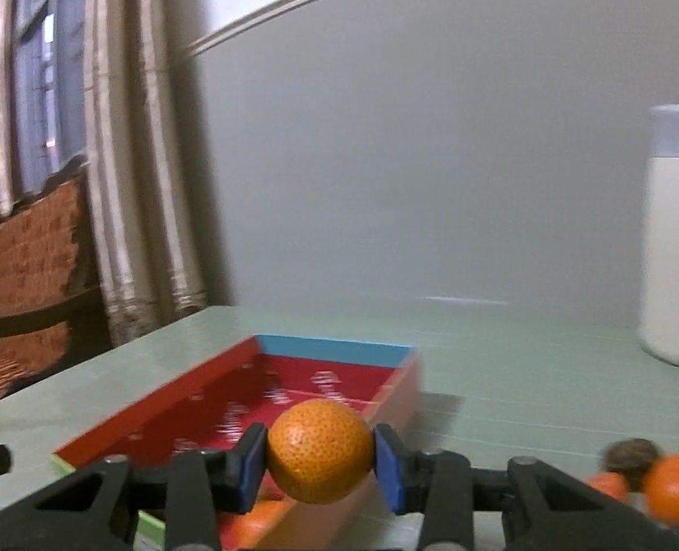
how far is the spot at pixel column 322, row 165 from the spot at pixel column 645, row 427 in real life
(Unit: metres) Format: JSON Answer: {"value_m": 0.581}
how far is the spot at pixel column 582, row 195 from the spot at pixel column 4, row 143 in real life
(Unit: metres) Format: JSON Answer: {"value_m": 2.233}
how far is the spot at pixel column 70, row 275 from the spot at pixel column 382, row 65 in real life
(Unit: metres) Format: JSON Answer: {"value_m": 0.807}
I wonder if the spot at pixel column 4, row 143 is further away from the camera than the spot at pixel column 382, row 65. Format: JSON Answer: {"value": true}
